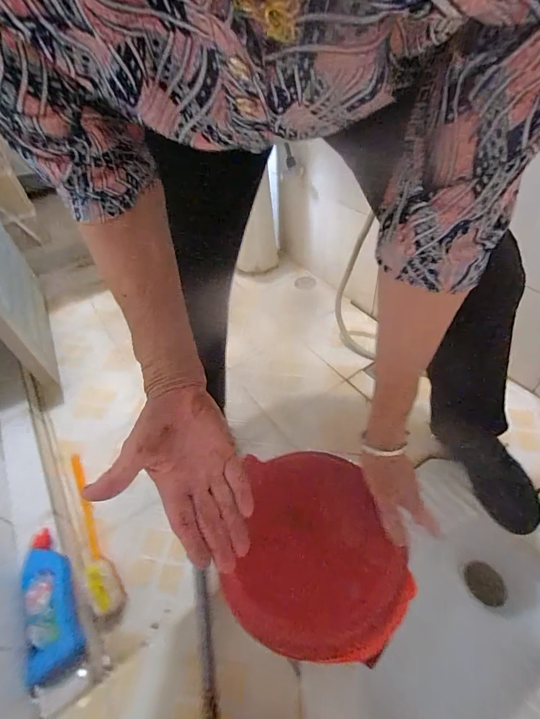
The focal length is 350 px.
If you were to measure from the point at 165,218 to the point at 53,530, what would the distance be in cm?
71.7

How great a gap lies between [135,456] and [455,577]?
81.6 centimetres

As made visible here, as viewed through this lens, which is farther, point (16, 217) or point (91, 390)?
point (16, 217)

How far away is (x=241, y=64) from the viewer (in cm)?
17.6

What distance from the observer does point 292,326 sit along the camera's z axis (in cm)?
121.1

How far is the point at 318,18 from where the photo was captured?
0.158 metres

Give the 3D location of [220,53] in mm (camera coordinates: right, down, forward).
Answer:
(-25, -154, 175)

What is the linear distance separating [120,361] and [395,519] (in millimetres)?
1011

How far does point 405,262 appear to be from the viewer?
304 millimetres

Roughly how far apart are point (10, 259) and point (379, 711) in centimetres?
151.5

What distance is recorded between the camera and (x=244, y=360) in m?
1.107

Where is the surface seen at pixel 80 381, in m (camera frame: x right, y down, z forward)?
(-0.591, 0.069, 1.088)

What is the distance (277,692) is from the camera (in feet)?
1.804

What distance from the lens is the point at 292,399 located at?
105.4 cm

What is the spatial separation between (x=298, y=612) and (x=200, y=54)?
0.506m

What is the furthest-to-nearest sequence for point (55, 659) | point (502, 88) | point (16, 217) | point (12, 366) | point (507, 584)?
1. point (16, 217)
2. point (12, 366)
3. point (507, 584)
4. point (55, 659)
5. point (502, 88)

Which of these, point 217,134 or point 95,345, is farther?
point 95,345

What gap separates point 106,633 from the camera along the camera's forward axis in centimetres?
65.2

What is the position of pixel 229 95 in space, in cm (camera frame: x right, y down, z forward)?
(-2.4, -15.6, 20.6)

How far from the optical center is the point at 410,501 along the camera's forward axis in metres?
0.430

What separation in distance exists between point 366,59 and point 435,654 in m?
0.922

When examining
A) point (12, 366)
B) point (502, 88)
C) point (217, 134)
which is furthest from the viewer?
point (12, 366)

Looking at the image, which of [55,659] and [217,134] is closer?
[217,134]
